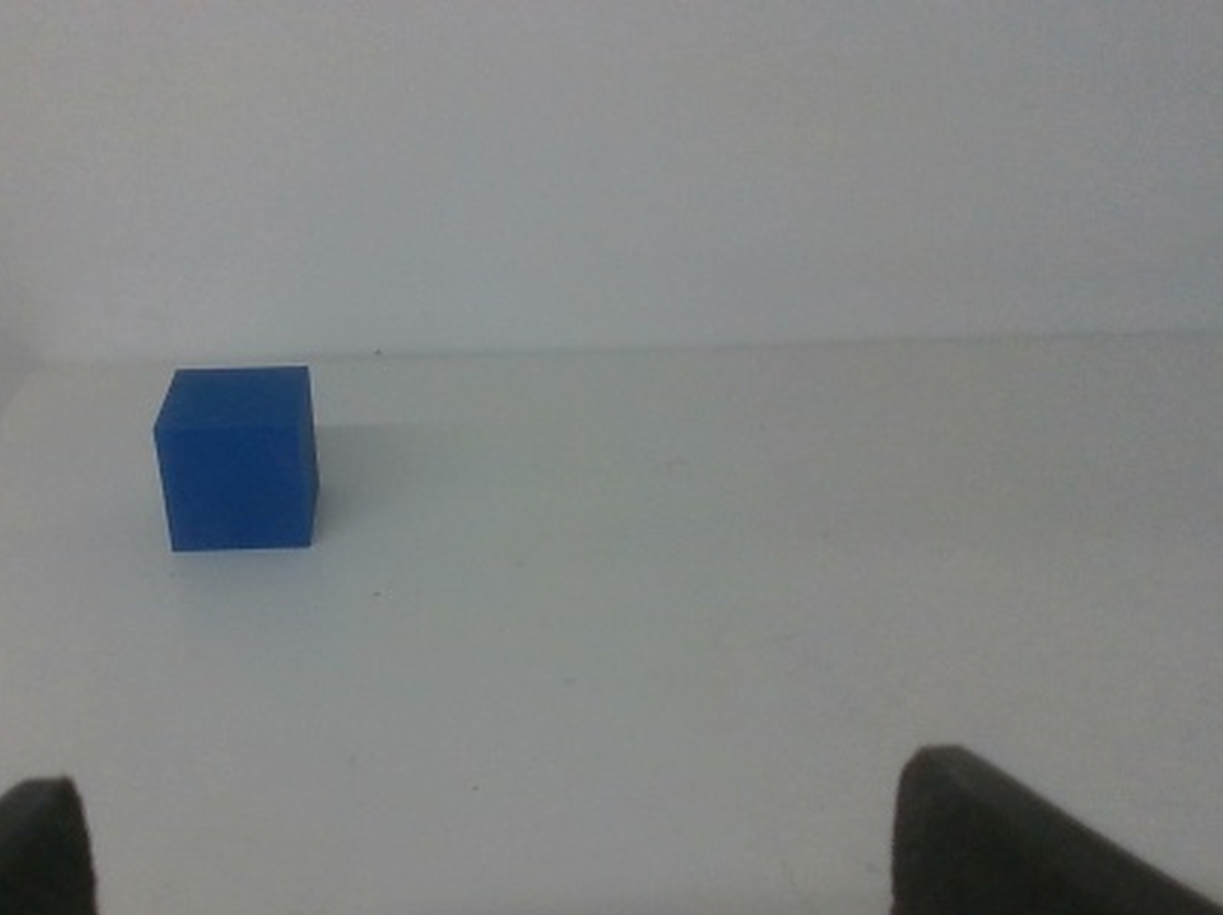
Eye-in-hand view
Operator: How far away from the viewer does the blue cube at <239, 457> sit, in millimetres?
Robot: It's about 471 millimetres away.
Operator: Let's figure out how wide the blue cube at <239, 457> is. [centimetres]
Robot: Around 5.6 centimetres across.
